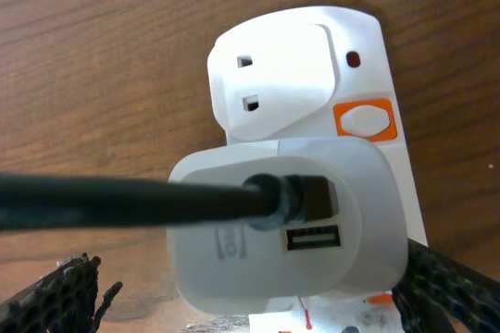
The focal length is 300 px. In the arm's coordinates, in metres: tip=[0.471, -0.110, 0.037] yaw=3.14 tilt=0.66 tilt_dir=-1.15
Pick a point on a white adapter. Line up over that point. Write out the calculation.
White adapter: pixel (244, 268)
Spot straight below the gripper: (229, 275)
Offset right in the picture ~ 0.009 m
Offset up in the picture ~ 0.005 m
Picture right, in the arm's axes = (cos(yaw), sin(yaw)) = (cos(3.14), sin(3.14)) = (-1.000, 0.002)
Picture up, in the arm's axes = (-sin(yaw), cos(yaw)) = (-0.002, -1.000)
Move = offset right * picture right + offset up * picture up = 0.009 * (-1.000, 0.002) + 0.005 * (-0.002, -1.000) = (-0.009, -0.005) m
Target = tip + move = (0.471, -0.110) + (-0.009, -0.005) = (0.462, -0.115) m
Distance to move = sqrt((-0.009)**2 + (-0.005)**2) = 0.010 m
Already lined up (within 0.02 m)? 0.010 < 0.02, so yes
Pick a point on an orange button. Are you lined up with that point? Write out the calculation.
Orange button: pixel (382, 103)
Spot straight below the gripper: (229, 275)
Offset right in the picture ~ 0.052 m
Offset up in the picture ~ 0.059 m
Picture right, in the arm's axes = (cos(yaw), sin(yaw)) = (cos(3.14), sin(3.14)) = (-1.000, 0.002)
Picture up, in the arm's axes = (-sin(yaw), cos(yaw)) = (-0.002, -1.000)
Move = offset right * picture right + offset up * picture up = 0.052 * (-1.000, 0.002) + 0.059 * (-0.002, -1.000) = (-0.052, -0.059) m
Target = tip + move = (0.471, -0.110) + (-0.052, -0.059) = (0.419, -0.169) m
Distance to move = sqrt((-0.052)**2 + (-0.059)**2) = 0.079 m
Lined up (within 0.02 m)? 0.079 >= 0.02, so no
